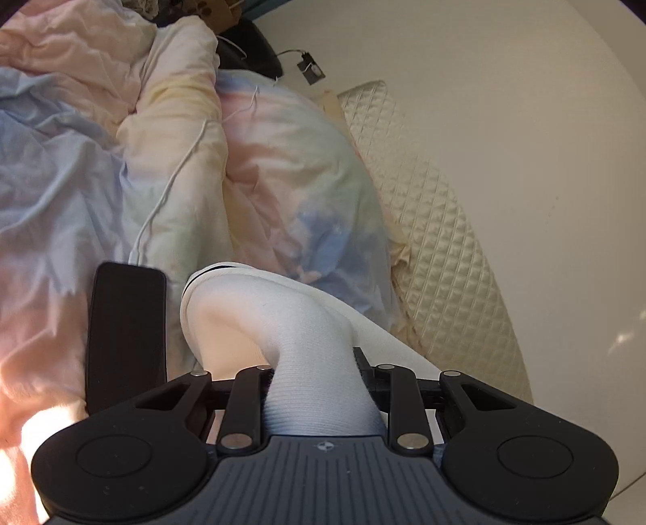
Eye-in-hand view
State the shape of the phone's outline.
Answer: It is a rectangle with rounded corners.
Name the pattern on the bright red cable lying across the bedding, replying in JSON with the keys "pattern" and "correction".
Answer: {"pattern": null, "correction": "The cable lying across the bedding is plain white, not bright red."}
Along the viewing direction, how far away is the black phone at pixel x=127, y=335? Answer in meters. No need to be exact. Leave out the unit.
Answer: 0.22
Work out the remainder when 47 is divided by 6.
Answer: The remainder is 5.
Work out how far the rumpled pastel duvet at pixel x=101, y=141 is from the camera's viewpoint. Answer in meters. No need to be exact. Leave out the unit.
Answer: 0.28
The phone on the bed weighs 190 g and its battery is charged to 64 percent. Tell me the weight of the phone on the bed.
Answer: The phone weighs 190 g.
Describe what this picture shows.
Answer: A black gripper is at a piece of white fabric over a bed with soft multicoloured bedding, where a dark phone lies near a cable, beside a cream quilted panel and a pale plain surface.
